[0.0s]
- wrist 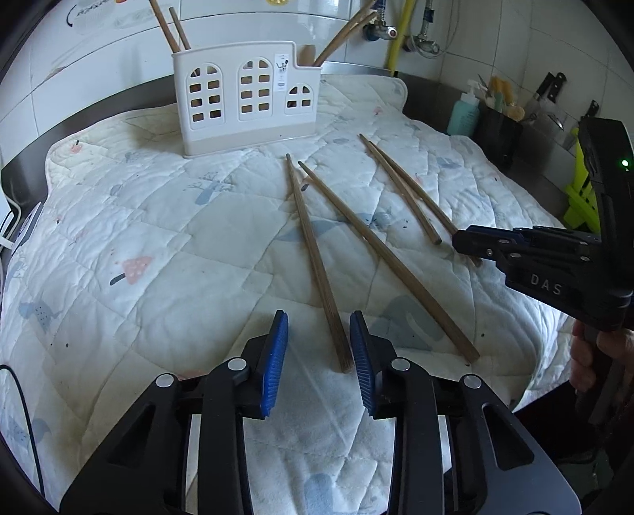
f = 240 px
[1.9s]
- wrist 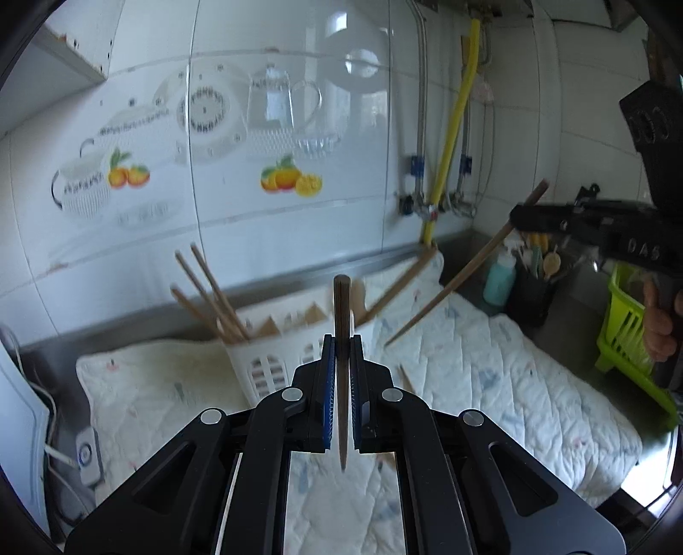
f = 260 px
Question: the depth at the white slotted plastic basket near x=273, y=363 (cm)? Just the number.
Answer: 27.4

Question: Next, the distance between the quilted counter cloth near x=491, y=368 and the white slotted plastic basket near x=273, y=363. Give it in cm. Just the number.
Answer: 35.3

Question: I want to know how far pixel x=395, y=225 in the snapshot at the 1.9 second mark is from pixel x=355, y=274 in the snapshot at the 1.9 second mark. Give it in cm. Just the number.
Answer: 13.4

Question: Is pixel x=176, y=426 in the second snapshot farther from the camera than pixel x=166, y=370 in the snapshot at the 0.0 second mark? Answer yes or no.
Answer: yes

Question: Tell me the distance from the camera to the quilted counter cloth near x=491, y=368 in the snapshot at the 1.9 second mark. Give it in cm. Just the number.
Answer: 38.1

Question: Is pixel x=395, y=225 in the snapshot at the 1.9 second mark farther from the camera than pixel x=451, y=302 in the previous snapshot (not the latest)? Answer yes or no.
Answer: yes

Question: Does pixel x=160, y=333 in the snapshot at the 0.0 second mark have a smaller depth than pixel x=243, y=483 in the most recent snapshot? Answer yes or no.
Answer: no

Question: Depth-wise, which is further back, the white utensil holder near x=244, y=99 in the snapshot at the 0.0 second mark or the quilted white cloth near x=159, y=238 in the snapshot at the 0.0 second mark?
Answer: white utensil holder

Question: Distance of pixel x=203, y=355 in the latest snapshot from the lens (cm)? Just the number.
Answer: 36.6

